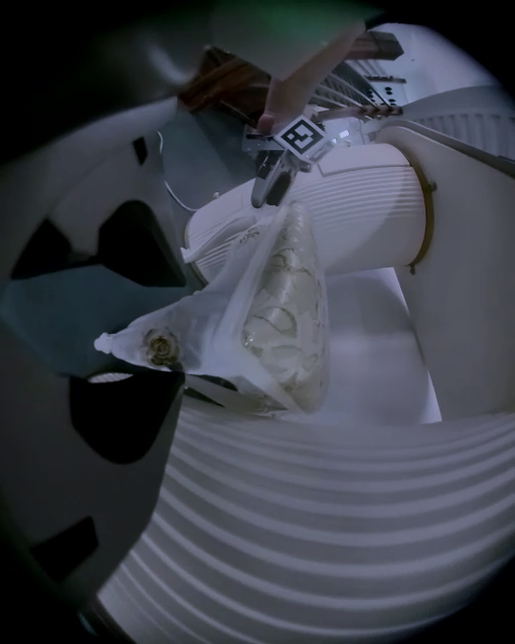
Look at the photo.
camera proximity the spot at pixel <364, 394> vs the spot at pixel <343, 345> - the spot at pixel <364, 394>
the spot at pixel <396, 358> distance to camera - 39 cm
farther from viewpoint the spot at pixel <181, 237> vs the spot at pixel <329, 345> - the spot at pixel <329, 345>
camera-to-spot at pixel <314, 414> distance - 42 cm
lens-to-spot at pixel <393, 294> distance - 51 cm
